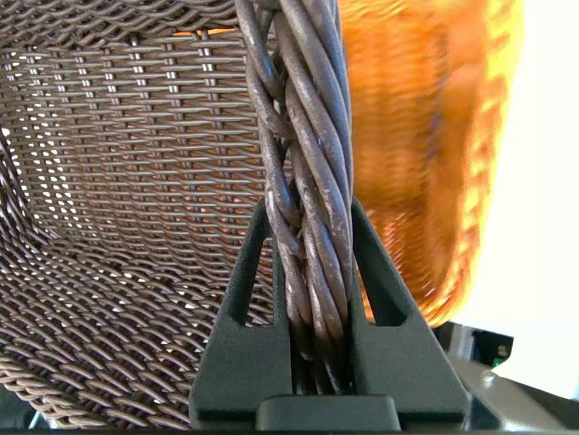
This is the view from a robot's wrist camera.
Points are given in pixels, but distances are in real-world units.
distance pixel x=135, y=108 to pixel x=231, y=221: 9.4 cm.
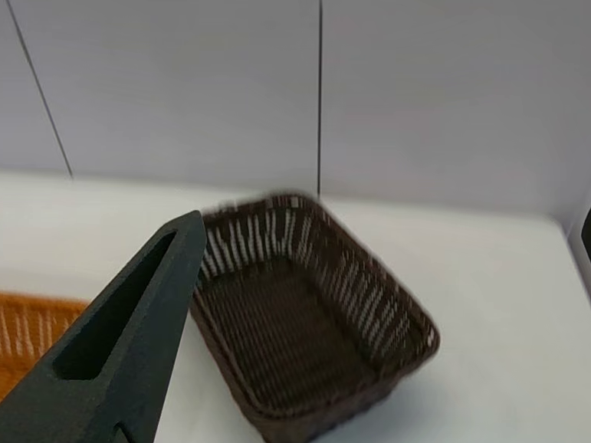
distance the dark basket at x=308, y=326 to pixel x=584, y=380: 29.3 cm.
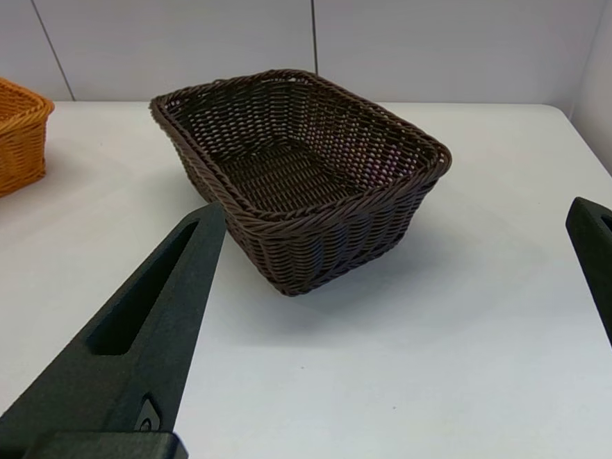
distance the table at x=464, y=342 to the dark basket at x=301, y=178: 25.5 cm.
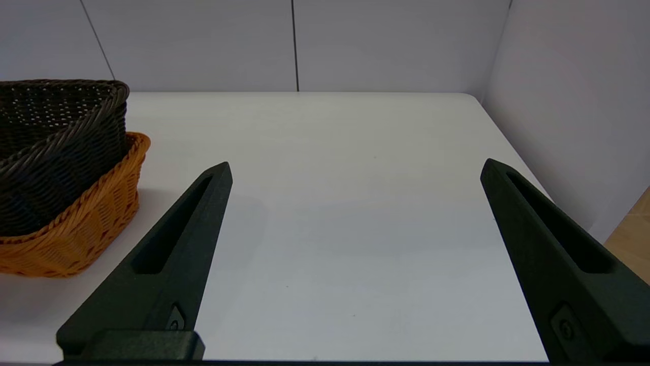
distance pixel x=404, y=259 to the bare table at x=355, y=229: 6.4 cm.
